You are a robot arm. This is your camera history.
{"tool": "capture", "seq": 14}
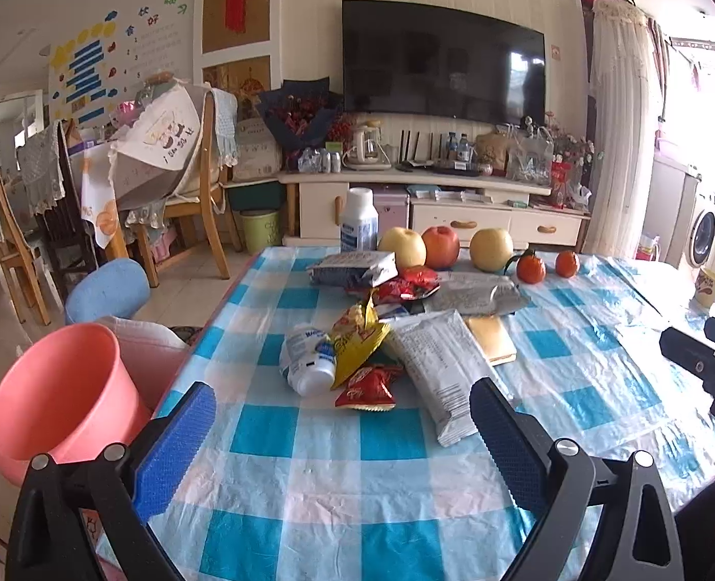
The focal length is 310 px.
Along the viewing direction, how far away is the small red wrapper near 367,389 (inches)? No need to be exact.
10 inches
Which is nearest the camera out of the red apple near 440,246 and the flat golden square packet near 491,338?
the flat golden square packet
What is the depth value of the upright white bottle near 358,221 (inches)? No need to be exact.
19 inches
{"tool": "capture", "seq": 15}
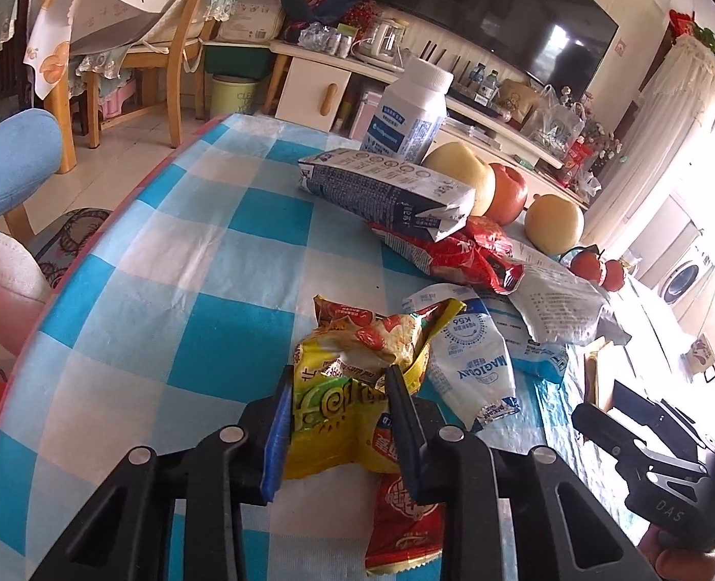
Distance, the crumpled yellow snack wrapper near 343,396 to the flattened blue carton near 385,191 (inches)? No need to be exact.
5 inches
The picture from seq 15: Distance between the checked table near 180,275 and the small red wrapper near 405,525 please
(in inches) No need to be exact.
7 inches
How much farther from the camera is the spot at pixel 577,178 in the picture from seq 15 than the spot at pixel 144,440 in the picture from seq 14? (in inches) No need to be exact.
49 inches
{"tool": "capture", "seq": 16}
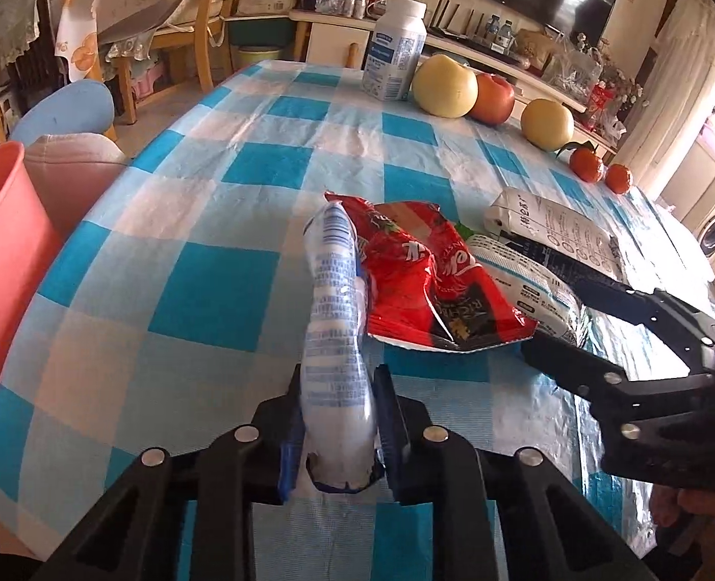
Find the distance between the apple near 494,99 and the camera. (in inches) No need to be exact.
13 inches
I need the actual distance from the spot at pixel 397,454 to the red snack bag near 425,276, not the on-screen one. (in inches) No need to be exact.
3 inches
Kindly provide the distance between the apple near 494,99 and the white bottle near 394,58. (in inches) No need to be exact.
6 inches
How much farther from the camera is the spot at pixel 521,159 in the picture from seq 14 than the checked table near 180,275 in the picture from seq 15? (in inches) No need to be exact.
51 inches
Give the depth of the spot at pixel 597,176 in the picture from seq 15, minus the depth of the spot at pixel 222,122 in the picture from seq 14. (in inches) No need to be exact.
10 inches
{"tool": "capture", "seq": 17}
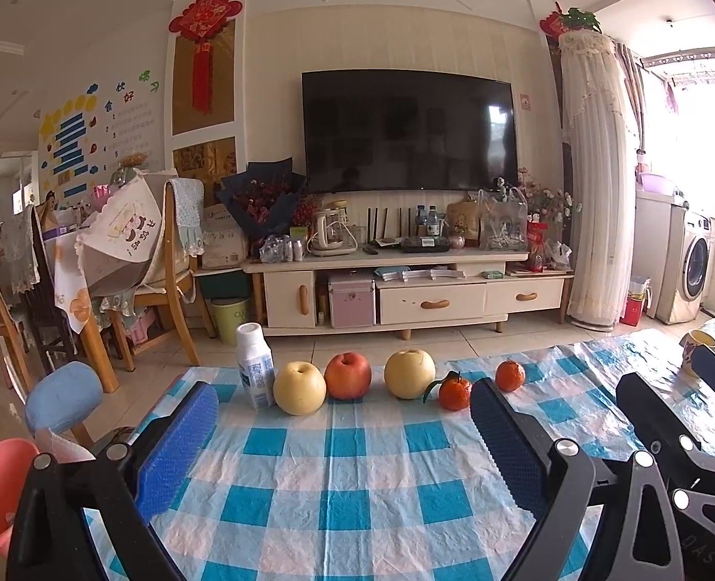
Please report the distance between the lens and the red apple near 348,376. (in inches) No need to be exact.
18 inches
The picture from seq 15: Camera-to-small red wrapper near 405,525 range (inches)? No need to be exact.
4 inches
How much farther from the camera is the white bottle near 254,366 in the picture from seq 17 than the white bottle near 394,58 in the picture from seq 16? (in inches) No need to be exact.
6 inches
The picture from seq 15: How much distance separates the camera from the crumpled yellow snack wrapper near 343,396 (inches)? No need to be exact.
4 inches
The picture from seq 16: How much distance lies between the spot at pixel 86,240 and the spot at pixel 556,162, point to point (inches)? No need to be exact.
20 inches
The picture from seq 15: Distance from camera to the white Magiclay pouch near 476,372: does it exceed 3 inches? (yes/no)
yes
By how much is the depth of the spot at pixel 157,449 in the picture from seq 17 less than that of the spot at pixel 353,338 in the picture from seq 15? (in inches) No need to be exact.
2 inches
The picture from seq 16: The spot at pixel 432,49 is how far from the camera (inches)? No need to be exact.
42 inches
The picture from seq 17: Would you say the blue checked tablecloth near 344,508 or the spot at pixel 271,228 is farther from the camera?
the spot at pixel 271,228
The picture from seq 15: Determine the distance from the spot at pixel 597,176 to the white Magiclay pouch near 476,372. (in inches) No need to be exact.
80 inches
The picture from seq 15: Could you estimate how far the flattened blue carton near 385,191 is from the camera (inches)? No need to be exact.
8 inches
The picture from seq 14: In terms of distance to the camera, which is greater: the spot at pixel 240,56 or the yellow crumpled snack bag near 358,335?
the spot at pixel 240,56
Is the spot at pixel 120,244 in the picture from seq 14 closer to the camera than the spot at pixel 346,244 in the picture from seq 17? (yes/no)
yes
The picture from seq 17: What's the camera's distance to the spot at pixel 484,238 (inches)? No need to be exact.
63 inches
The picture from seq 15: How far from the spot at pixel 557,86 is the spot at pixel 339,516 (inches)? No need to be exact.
76 inches
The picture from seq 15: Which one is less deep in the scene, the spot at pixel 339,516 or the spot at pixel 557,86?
the spot at pixel 339,516
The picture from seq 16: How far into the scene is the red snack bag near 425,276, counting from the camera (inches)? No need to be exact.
5 inches
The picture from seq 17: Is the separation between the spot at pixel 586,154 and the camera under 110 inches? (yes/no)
yes
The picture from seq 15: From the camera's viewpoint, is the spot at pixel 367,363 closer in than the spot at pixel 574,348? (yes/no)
yes
